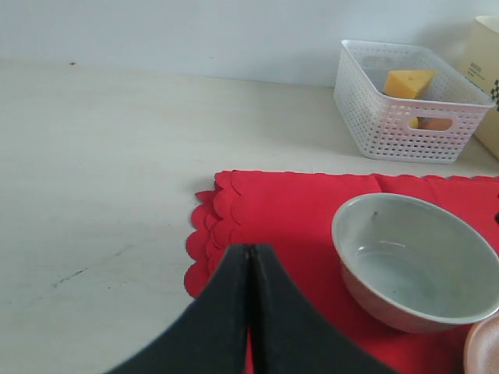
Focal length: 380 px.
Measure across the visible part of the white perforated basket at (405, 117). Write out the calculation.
Actual span ≈ 22.2 cm
Edge pixels: (334, 96), (488, 110)
Span in pixels = √((488 − 334)² + (110 − 96)²) = 155 px
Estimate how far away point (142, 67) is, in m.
0.650
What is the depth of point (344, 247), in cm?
33.4
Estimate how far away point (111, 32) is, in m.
0.615
